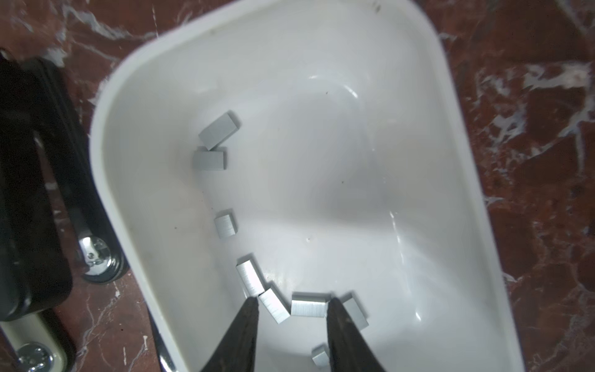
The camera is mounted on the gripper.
Prompt: in my own camera frame should I move up or down so I'm pointing straight at the shallow white oval dish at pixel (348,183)
Format: JSON
Response: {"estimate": "up"}

Prompt: Before grasping the shallow white oval dish, should you move the gripper right? Format: JSON
Response: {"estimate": true}

Prompt: Along the approach direction, how far must the gripper still advance to reach the shallow white oval dish, in meters? No need to be exact. Format: JSON
Response: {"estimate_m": 0.08}

